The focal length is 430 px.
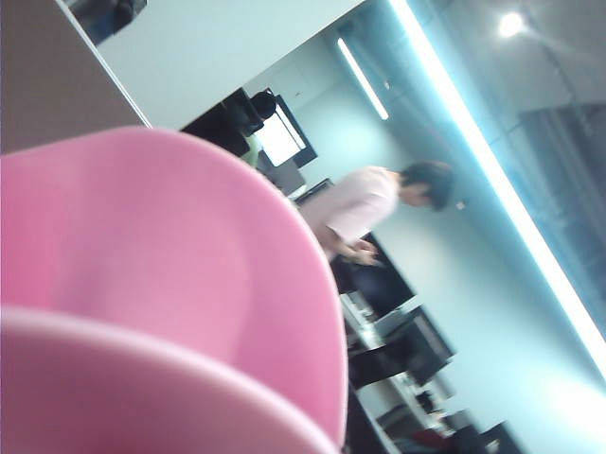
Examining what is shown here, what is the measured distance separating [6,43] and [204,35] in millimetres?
1735

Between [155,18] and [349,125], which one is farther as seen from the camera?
[349,125]

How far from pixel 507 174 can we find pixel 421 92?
142.8 centimetres

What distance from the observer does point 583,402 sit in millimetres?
4756

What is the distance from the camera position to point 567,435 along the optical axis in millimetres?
4715

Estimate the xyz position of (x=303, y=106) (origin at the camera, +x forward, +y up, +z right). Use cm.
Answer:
(546.5, 151.5, -6.3)

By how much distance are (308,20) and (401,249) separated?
360.7 centimetres

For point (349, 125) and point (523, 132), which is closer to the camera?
point (523, 132)

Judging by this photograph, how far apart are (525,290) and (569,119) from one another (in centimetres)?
238.4

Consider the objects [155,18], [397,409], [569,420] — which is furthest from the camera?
[569,420]

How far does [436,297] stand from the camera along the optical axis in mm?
5163

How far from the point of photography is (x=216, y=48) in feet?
6.871

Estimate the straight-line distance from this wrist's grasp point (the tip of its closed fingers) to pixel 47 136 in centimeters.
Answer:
49.2

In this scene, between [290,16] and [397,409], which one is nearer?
[290,16]

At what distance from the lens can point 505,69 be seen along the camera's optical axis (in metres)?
3.500

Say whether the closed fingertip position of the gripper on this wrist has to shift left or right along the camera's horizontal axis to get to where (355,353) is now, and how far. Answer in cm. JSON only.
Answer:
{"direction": "right", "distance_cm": 39.2}

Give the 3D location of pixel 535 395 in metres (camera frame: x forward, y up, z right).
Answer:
(4.822, -1.900, 2.530)

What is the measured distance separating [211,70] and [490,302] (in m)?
4.285

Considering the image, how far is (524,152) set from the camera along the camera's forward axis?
13.372 feet

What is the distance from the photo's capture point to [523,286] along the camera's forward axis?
509.7cm

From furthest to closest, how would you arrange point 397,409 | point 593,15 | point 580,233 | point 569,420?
point 569,420 → point 580,233 → point 397,409 → point 593,15

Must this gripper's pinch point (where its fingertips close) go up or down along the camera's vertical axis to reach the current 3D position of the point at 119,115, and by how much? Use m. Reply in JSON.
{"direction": "up", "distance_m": 0.158}

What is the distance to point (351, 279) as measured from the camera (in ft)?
12.382

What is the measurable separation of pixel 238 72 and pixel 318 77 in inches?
133.34

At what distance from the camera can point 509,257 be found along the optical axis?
203.68 inches

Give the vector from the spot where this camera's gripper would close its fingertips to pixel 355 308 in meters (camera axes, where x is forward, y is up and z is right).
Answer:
(3.677, -0.693, 0.422)

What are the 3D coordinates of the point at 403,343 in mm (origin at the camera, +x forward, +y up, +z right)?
(3677, -1008, 813)
